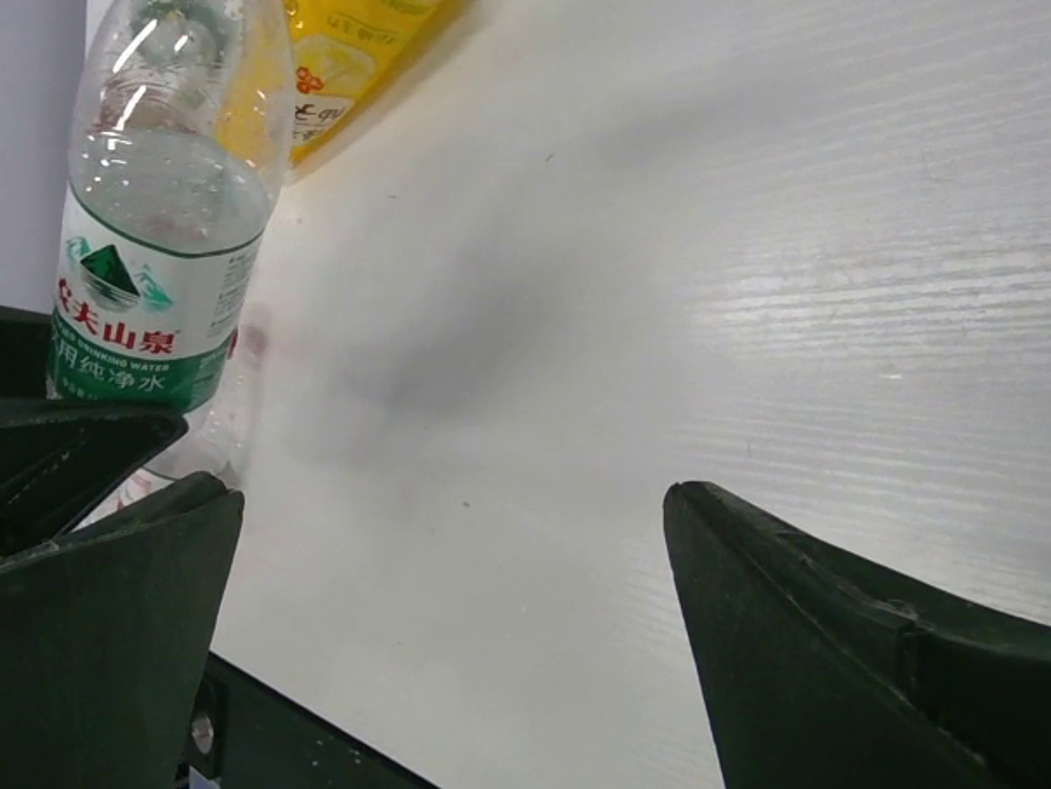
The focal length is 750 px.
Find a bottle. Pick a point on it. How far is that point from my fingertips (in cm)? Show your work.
Where the fingertips would meet: pixel (449, 484), depth ≈ 14.9 cm
Bottle: pixel (183, 105), depth ≈ 22.6 cm
Ahead = object depth − fingertip depth = 22.6 − 14.9 = 7.7 cm
Right of the fingertips ≈ -8.2 cm
Down from the fingertips ≈ -10.5 cm
Distance = √(ahead² + right² + down²) = √(7.7² + (-8.2)² + (-10.5)²) = 15.4 cm
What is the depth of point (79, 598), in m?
0.09
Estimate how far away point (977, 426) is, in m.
0.22
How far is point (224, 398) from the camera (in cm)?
53.0
